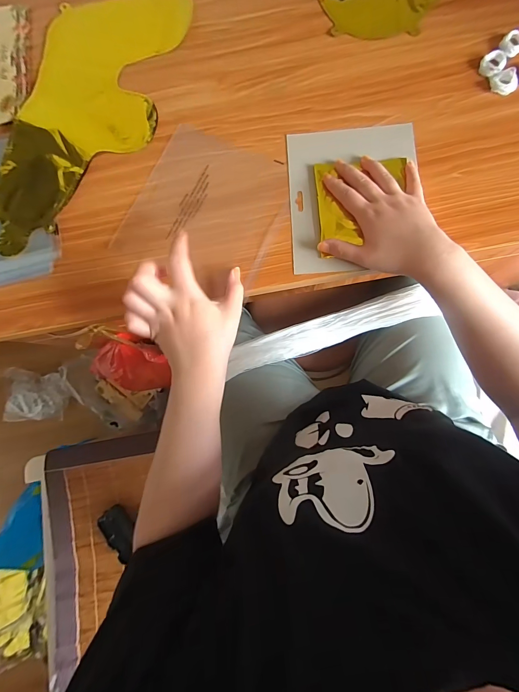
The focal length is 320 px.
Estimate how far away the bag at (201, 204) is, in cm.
40.8
